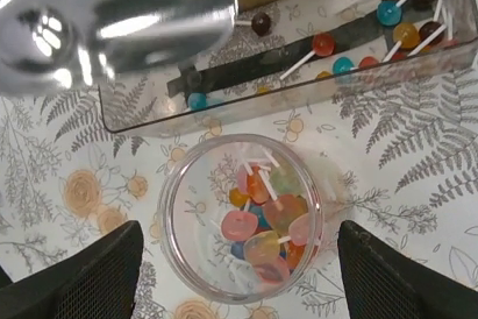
Fingertips: closer than 20 centimeters to the polished metal scoop near [76, 14]?
1: Yes
2: No
Answer: 1
